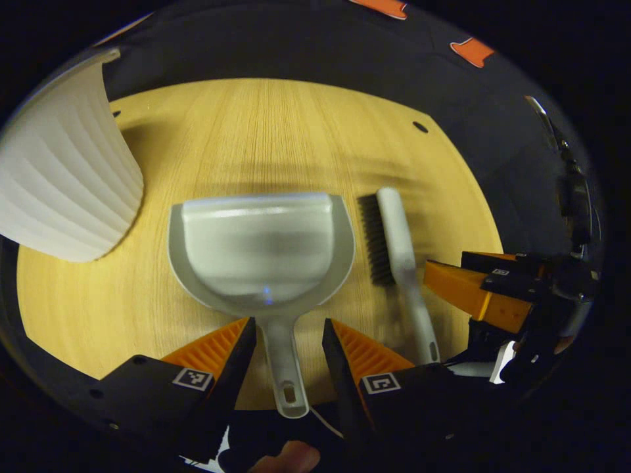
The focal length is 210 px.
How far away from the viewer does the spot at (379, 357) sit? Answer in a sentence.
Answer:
In this image, the depth of the spot at (379, 357) is roughly 9.2 cm.
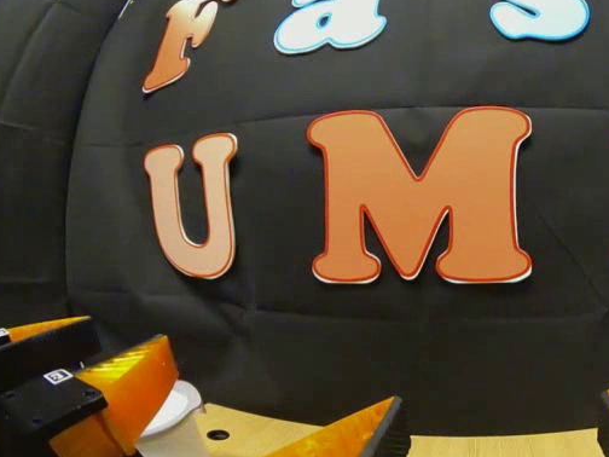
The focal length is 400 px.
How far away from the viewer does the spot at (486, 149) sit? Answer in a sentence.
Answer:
In this image, the depth of the spot at (486, 149) is roughly 47.6 cm.
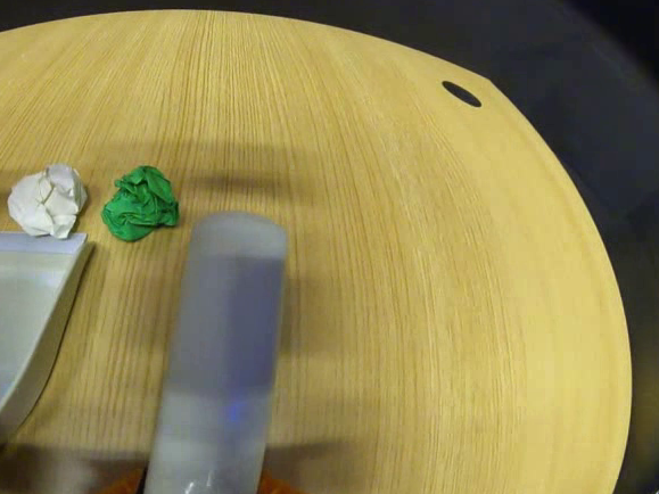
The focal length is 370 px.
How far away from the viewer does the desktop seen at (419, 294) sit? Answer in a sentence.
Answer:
In this image, the depth of the desktop seen at (419, 294) is roughly 20.4 cm.
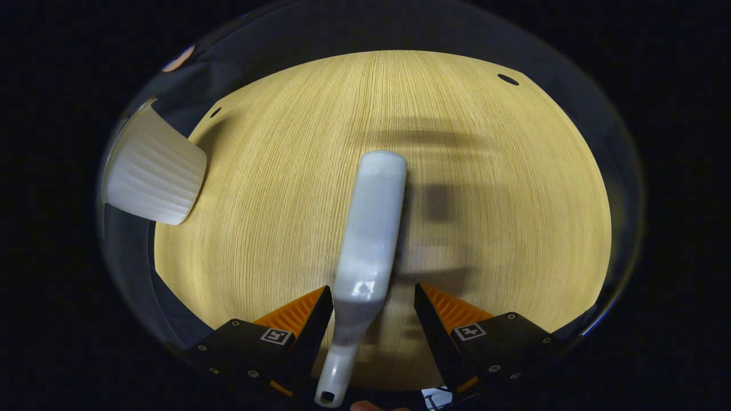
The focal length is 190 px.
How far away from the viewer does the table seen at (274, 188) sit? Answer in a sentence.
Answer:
In this image, the depth of the table seen at (274, 188) is roughly 19.2 cm.
